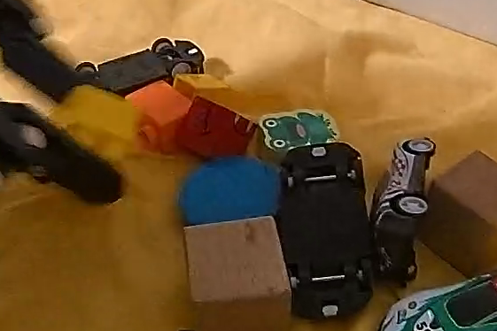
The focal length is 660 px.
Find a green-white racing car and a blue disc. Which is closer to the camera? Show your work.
Green-white racing car: at (481, 311), depth ≈ 18.5 cm
Blue disc: at (229, 191), depth ≈ 22.6 cm
Depths: 18.5 < 22.6
Closer to the camera: green-white racing car
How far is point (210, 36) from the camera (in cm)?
30.1
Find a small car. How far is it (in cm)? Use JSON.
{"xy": [401, 200], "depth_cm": 19.9}
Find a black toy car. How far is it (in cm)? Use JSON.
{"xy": [326, 227], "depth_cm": 20.8}
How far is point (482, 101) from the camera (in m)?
0.286
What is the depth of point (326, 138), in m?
0.245
